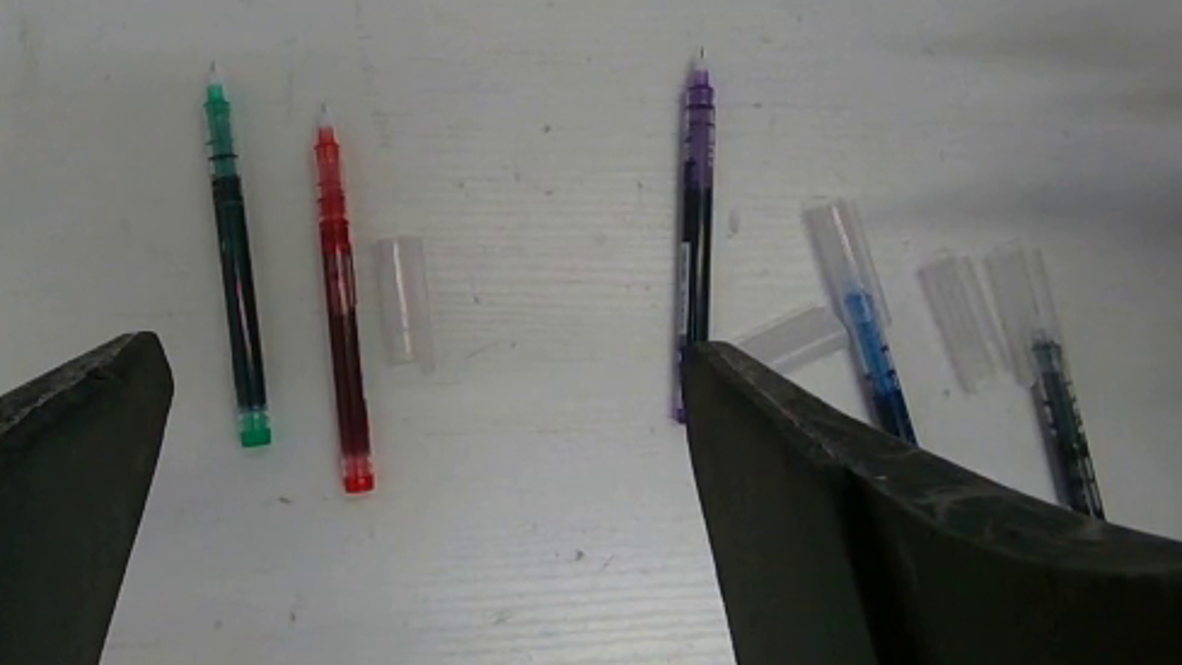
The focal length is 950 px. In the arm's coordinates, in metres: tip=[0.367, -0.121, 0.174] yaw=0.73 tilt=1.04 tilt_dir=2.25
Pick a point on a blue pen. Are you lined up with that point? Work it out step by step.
Blue pen: at (837, 230)
Going straight down, the gripper lands at: (404, 381)
Gap right in the image ≈ 0.142 m
Gap up in the image ≈ 0.050 m
Image right, in the arm's axes = (cos(yaw), sin(yaw)) = (cos(0.73), sin(0.73)) = (0.745, 0.667)
Image up, in the arm's axes = (-sin(yaw), cos(yaw)) = (-0.667, 0.745)
Move = gap right × image right + gap up × image up = 0.142 × (0.745, 0.667) + 0.050 × (-0.667, 0.745) = (0.072, 0.132) m
Target = tip + move = (0.367, -0.121) + (0.072, 0.132) = (0.439, 0.011) m
Distance to move = √(0.072² + 0.132²) = 0.150 m
Lined up (within 0.02 m)? 0.150 ≥ 0.02, so no
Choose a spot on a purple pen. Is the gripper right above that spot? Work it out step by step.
Purple pen: at (697, 177)
Going straight down, the gripper lands at: (404, 381)
Gap right in the image ≈ 0.094 m
Gap up in the image ≈ 0.066 m
Image right, in the arm's axes = (cos(yaw), sin(yaw)) = (cos(0.73), sin(0.73)) = (0.745, 0.667)
Image up, in the arm's axes = (-sin(yaw), cos(yaw)) = (-0.667, 0.745)
Move = gap right × image right + gap up × image up = 0.094 × (0.745, 0.667) + 0.066 × (-0.667, 0.745) = (0.026, 0.112) m
Target = tip + move = (0.367, -0.121) + (0.026, 0.112) = (0.393, -0.009) m
Distance to move = √(0.026² + 0.112²) = 0.115 m
Lined up (within 0.02 m)? 0.115 ≥ 0.02, so no
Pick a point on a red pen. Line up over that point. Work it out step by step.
Red pen: at (332, 182)
Going straight down, the gripper lands at: (404, 381)
Gap right in the image ≈ -0.024 m
Gap up in the image ≈ 0.063 m
Image right, in the arm's axes = (cos(yaw), sin(yaw)) = (cos(0.73), sin(0.73)) = (0.745, 0.667)
Image up, in the arm's axes = (-sin(yaw), cos(yaw)) = (-0.667, 0.745)
Move = gap right × image right + gap up × image up = -0.024 × (0.745, 0.667) + 0.063 × (-0.667, 0.745) = (-0.060, 0.031) m
Target = tip + move = (0.367, -0.121) + (-0.060, 0.031) = (0.307, -0.090) m
Distance to move = √((-0.060)² + 0.031²) = 0.068 m
Lined up already (within 0.02 m)? 0.068 ≥ 0.02, so no
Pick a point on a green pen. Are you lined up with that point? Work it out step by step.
Green pen: at (218, 112)
Going straight down, the gripper lands at: (404, 381)
Gap right in the image ≈ -0.061 m
Gap up in the image ≈ 0.085 m
Image right, in the arm's axes = (cos(yaw), sin(yaw)) = (cos(0.73), sin(0.73)) = (0.745, 0.667)
Image up, in the arm's axes = (-sin(yaw), cos(yaw)) = (-0.667, 0.745)
Move = gap right × image right + gap up × image up = -0.061 × (0.745, 0.667) + 0.085 × (-0.667, 0.745) = (-0.102, 0.023) m
Target = tip + move = (0.367, -0.121) + (-0.102, 0.023) = (0.265, -0.098) m
Distance to move = √((-0.102)² + 0.023²) = 0.105 m
Lined up (within 0.02 m)? 0.105 ≥ 0.02, so no
